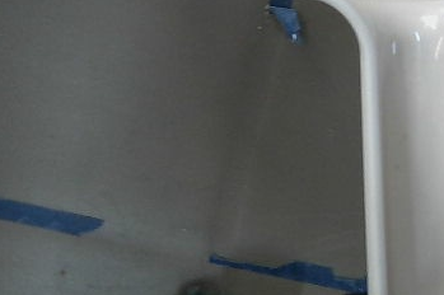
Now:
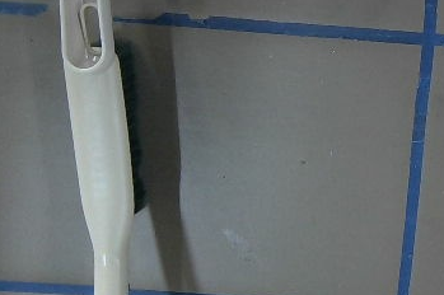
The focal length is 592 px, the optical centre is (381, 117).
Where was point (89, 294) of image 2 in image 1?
out of view
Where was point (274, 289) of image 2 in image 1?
out of view
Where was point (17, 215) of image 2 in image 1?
out of view
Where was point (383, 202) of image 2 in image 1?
out of view
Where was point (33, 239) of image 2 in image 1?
out of view
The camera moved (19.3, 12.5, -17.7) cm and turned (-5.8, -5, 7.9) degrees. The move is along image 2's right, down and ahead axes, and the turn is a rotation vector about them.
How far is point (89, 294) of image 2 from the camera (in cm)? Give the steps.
Same point in image 1: out of view, so can't triangulate
Estimated depth ≈ 51.2 cm
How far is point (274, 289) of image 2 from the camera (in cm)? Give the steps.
Same point in image 1: out of view, so can't triangulate
Estimated depth ≈ 51.2 cm
